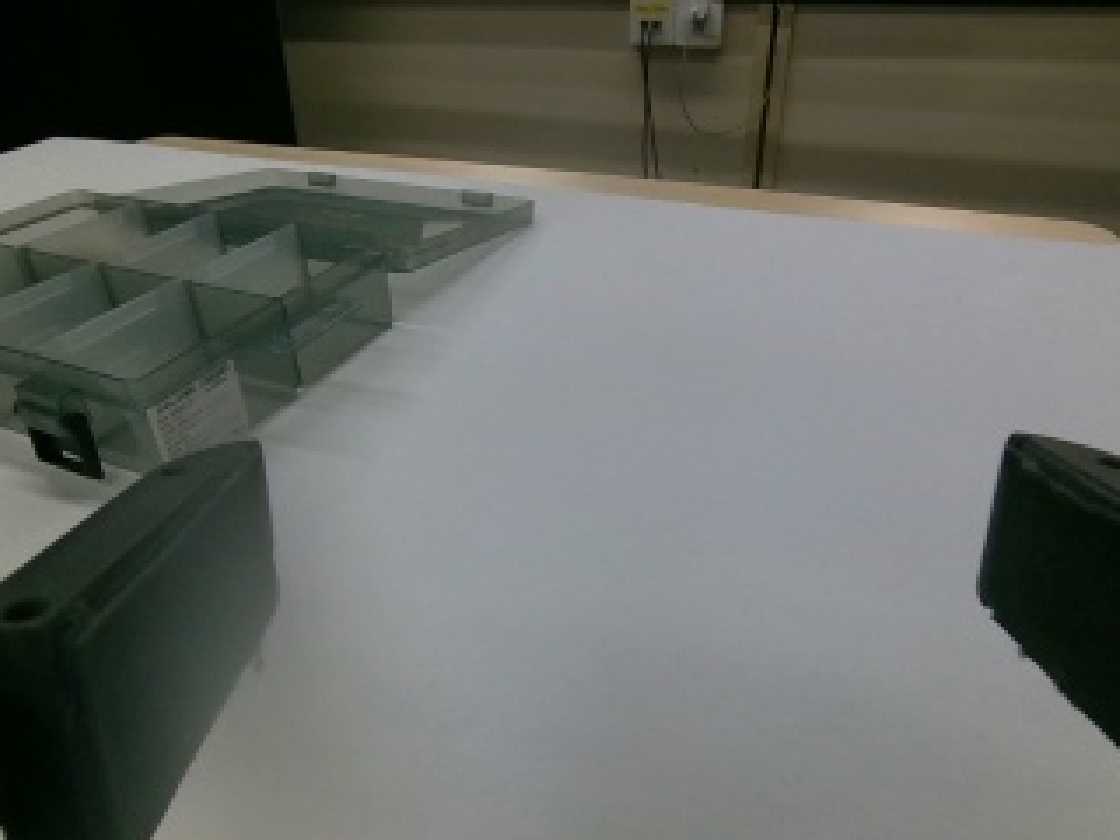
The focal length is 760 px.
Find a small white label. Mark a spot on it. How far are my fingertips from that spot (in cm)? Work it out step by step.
Where the fingertips would meet: pixel (618, 463), depth ≈ 11.2 cm
Small white label: pixel (201, 418), depth ≈ 24.4 cm
Ahead = object depth − fingertip depth = 24.4 − 11.2 = 13.2 cm
Right of the fingertips ≈ -12.4 cm
Down from the fingertips ≈ -0.7 cm
Straight-line distance = √(ahead² + right² + down²) = √(13.2² + (-12.4)² + (-0.7)²) = 18.1 cm
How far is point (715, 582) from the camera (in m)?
0.206
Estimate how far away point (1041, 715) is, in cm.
17.0
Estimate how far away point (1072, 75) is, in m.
1.288
